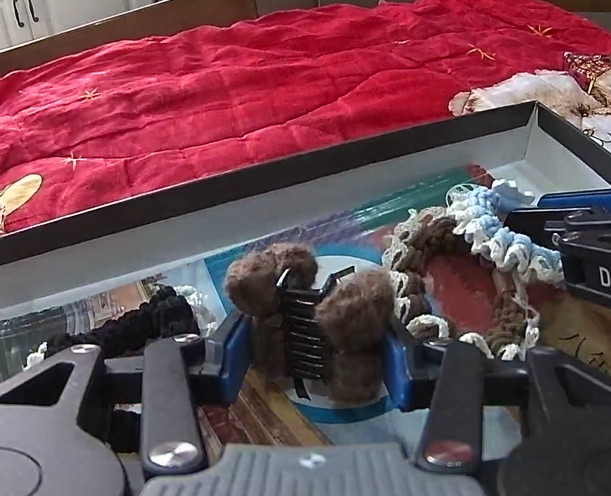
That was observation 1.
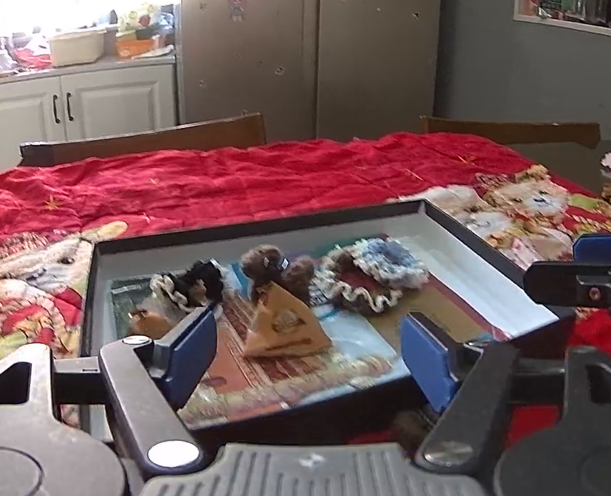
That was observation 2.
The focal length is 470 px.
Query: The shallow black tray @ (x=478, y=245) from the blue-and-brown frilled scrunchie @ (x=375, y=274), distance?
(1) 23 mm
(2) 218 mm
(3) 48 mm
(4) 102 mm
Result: 4
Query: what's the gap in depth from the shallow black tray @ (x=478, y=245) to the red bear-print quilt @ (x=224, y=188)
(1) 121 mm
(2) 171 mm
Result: 2
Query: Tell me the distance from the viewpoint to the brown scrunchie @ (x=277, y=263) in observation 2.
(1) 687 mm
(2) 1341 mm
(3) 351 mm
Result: 3
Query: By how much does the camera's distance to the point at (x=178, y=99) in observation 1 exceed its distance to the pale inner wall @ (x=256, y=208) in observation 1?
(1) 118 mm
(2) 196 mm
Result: 1
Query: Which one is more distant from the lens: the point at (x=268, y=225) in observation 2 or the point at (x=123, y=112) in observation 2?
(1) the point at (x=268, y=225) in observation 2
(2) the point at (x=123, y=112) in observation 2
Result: 2
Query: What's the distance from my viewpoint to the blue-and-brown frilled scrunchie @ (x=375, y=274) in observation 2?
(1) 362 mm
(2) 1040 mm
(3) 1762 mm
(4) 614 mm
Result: 1
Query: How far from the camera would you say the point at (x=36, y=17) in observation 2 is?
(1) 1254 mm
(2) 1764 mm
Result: 2
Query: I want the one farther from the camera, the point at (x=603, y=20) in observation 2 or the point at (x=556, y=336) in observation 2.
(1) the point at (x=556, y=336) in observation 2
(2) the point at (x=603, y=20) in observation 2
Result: 2
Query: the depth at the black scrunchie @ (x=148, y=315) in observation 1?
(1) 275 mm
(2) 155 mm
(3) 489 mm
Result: 2
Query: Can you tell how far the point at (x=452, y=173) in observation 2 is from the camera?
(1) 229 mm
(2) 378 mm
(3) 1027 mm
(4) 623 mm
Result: 4
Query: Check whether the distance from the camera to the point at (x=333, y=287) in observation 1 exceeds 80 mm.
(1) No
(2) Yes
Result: 2
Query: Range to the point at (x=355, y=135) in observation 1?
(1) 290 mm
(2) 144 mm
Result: 1
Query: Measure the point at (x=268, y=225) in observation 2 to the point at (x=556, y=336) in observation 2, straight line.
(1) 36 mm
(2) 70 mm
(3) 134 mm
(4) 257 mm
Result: 4
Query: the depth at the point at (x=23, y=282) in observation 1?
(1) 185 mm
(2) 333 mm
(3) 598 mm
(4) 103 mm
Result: 1
